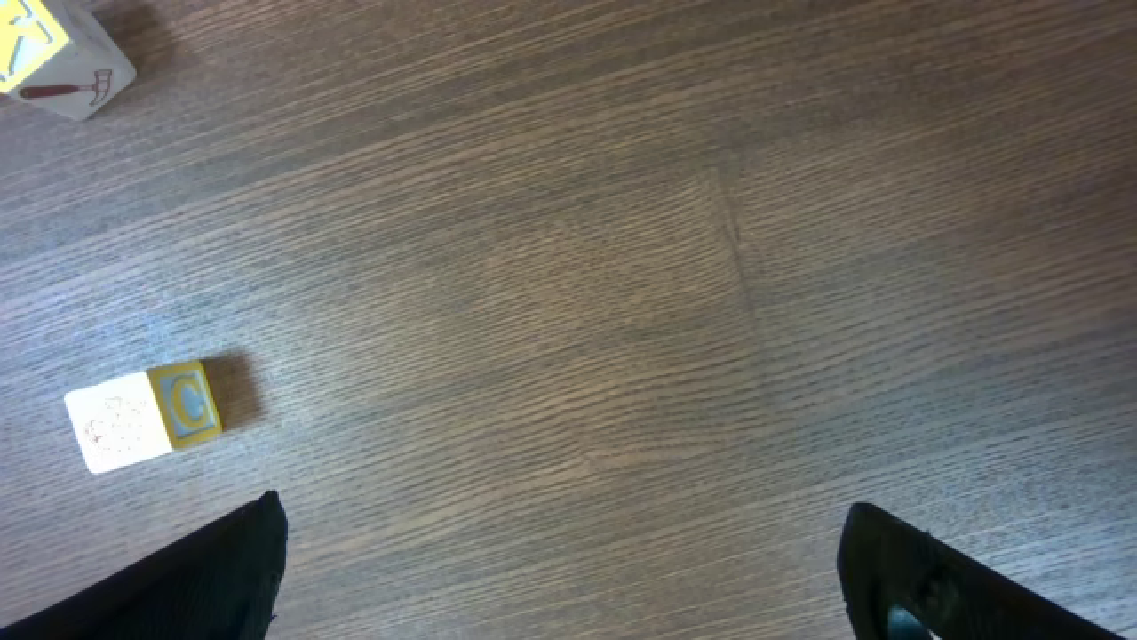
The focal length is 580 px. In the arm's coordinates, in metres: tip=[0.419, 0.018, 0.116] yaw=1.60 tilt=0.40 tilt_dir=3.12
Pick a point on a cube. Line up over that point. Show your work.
Cube: at (144, 415)
Spot straight below the gripper: (557, 400)
Error right in the picture ≈ -0.140 m
Error up in the picture ≈ -0.002 m
Picture right, in the arm's axes = (cos(yaw), sin(yaw)) = (cos(1.60), sin(1.60)) = (-0.029, 1.000)
Picture up, in the arm's axes = (-sin(yaw), cos(yaw)) = (-1.000, -0.029)
Move = error right × picture right + error up × picture up = -0.140 × (-0.029, 1.000) + (-0.002) × (-1.000, -0.029) = (0.006, -0.140) m
Target = tip + move = (0.419, 0.018) + (0.006, -0.140) = (0.425, -0.122) m
Distance to move = √(0.006² + (-0.140)²) = 0.140 m
Lined up before the move (within 0.02 m)? 0.140 ≥ 0.02, so no
